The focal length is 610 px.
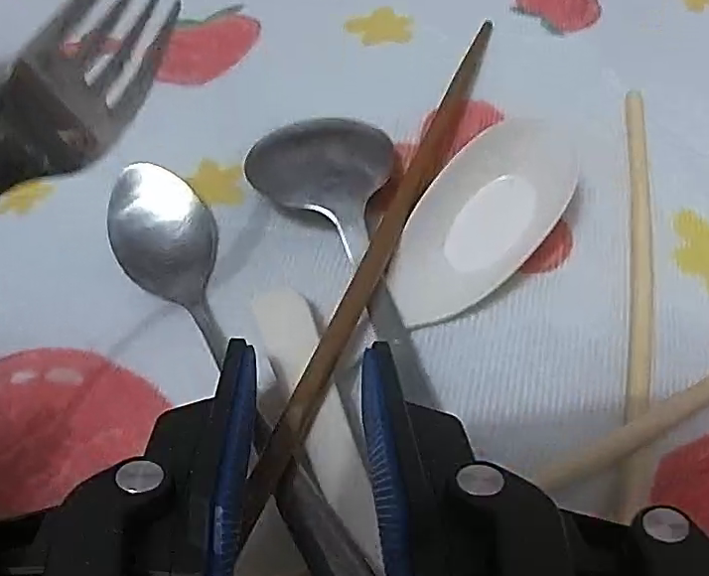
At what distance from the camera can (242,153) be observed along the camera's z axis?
0.613 ft

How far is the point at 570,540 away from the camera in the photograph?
0.253ft

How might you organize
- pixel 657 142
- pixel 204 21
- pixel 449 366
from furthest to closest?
pixel 204 21
pixel 657 142
pixel 449 366

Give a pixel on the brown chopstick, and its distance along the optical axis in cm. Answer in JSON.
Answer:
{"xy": [387, 232], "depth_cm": 15.3}

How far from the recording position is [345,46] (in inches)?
8.24

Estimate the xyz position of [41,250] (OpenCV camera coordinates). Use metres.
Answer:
(-0.099, -0.010, 0.176)

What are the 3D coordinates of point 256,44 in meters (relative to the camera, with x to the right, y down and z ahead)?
(-0.037, -0.092, 0.218)

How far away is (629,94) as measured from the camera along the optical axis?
0.586 feet

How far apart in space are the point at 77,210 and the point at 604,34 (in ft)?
0.639

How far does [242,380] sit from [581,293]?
0.282 feet

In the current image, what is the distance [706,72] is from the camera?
0.180 metres

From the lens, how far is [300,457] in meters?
0.121

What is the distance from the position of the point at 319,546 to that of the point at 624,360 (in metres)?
0.080

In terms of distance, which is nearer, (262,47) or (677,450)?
(677,450)

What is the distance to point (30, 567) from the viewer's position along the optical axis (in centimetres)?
6.6

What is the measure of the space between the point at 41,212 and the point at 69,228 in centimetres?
1.7

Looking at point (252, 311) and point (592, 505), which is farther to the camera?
point (252, 311)

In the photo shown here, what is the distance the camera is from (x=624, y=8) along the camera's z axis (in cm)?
20.4
